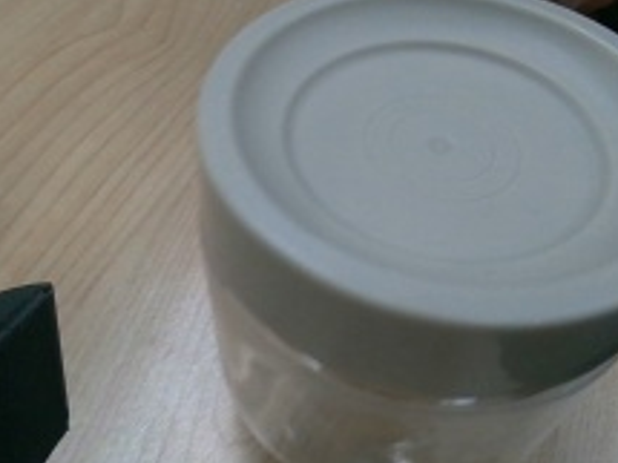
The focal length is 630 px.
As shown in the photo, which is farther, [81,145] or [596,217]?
[81,145]

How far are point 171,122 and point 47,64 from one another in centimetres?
6.3

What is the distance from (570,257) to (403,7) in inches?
2.24

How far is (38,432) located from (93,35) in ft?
0.719

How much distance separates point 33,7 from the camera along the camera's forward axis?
276 mm

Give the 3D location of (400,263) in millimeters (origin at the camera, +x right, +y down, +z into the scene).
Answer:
(12, 4, 84)

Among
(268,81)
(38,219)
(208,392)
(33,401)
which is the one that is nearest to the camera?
(33,401)

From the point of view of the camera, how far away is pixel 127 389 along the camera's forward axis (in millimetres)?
161

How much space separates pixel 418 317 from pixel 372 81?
4.8cm

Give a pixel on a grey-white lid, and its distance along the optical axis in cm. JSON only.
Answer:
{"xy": [441, 211], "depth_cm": 9.1}

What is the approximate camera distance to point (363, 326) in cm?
8.1

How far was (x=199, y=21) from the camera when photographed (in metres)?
0.273

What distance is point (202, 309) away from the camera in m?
0.178

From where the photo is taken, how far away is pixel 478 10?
0.384ft

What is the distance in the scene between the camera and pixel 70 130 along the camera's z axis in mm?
225

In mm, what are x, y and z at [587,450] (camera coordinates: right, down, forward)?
(70, 55, 155)

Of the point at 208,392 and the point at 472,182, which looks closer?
the point at 472,182

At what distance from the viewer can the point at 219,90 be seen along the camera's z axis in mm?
97
